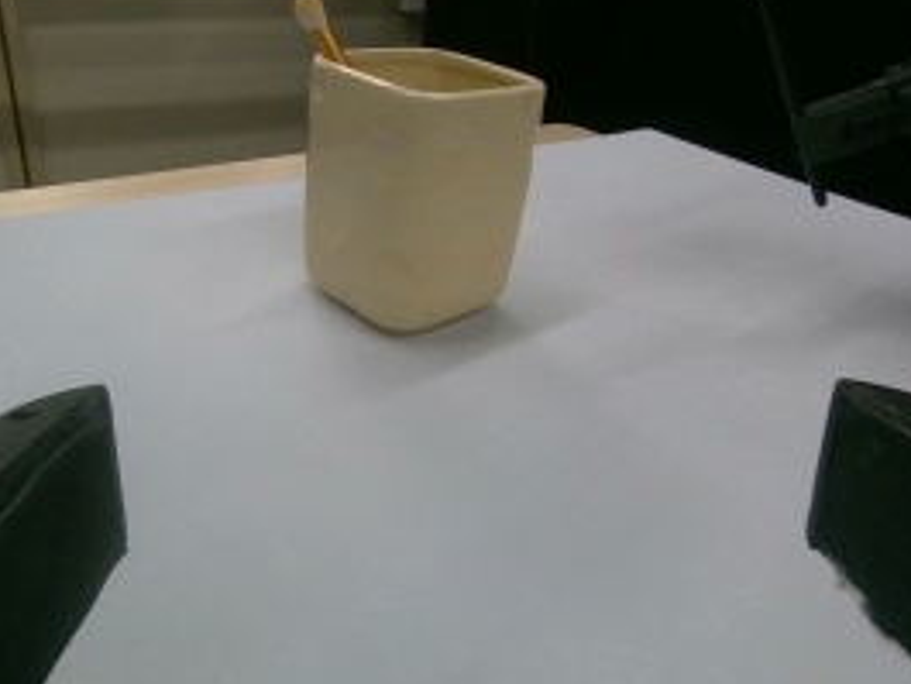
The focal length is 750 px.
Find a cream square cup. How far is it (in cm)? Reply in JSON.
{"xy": [424, 115], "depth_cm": 28.4}
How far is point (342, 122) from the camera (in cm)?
31.0
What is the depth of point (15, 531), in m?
0.07
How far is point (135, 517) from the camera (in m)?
0.24
